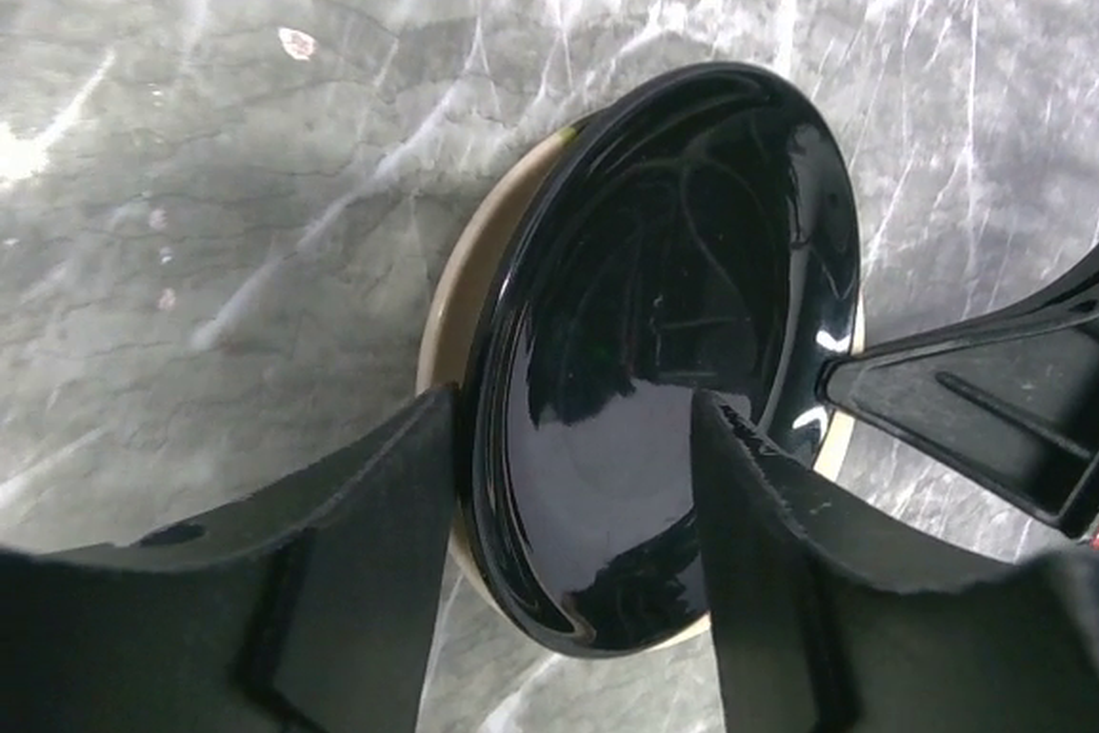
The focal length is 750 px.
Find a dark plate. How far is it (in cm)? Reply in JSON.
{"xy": [682, 257], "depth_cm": 19.5}
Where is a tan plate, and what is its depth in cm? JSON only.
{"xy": [467, 277], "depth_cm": 16.9}
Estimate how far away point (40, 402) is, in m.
0.138
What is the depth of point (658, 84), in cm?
16.2
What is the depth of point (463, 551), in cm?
15.9
